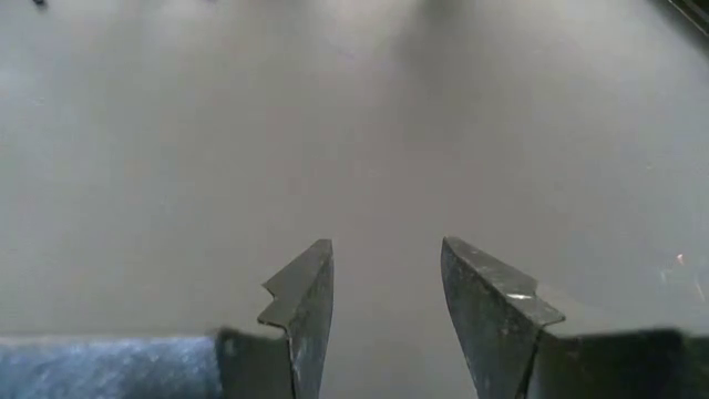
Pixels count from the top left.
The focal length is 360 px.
From the viewpoint of this photo, the spot at (659, 266) is eighteen centimetres away.
Comparing the spot at (550, 314) and the spot at (132, 28), the smaller distance from the camera belongs to the spot at (550, 314).
In this image, the depth of the spot at (365, 345) is roughly sixteen centimetres.
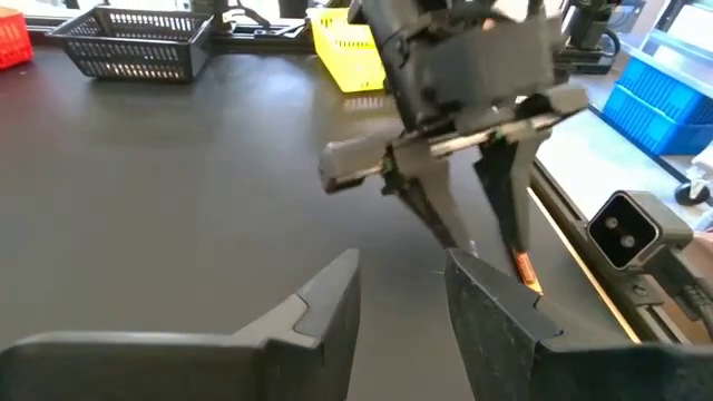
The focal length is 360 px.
From the viewpoint of this photo, the spot at (576, 173) is one hundred eighty-seven centimetres away.
Comparing the spot at (546, 130) and the spot at (274, 214), the smaller distance from the camera belongs to the spot at (546, 130).
In this image, the depth of the spot at (576, 230) is roughly twenty-nine centimetres.
